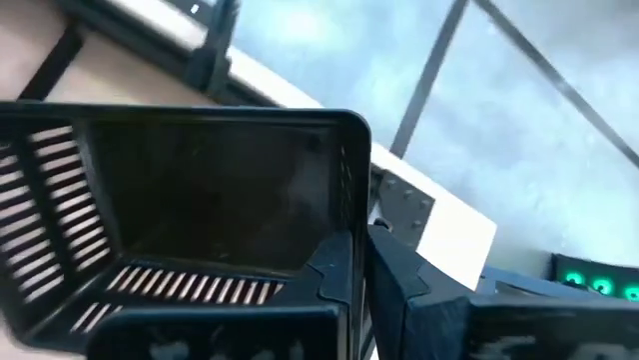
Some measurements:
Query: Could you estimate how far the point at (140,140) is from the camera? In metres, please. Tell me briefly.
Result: Measured from the camera, the point at (140,140) is 0.160 metres away.
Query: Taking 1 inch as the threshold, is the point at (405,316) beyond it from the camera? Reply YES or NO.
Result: YES.
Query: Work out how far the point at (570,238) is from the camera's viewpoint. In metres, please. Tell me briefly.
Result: In this image, the depth of the point at (570,238) is roughly 1.804 metres.
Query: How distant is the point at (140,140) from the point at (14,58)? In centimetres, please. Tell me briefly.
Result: The Euclidean distance from the point at (14,58) to the point at (140,140) measures 11.3 centimetres.
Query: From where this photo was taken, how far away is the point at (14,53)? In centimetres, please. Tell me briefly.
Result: From the viewpoint of this photo, the point at (14,53) is 19.2 centimetres away.
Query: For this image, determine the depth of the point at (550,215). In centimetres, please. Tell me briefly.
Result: The point at (550,215) lies at roughly 172.9 centimetres from the camera.
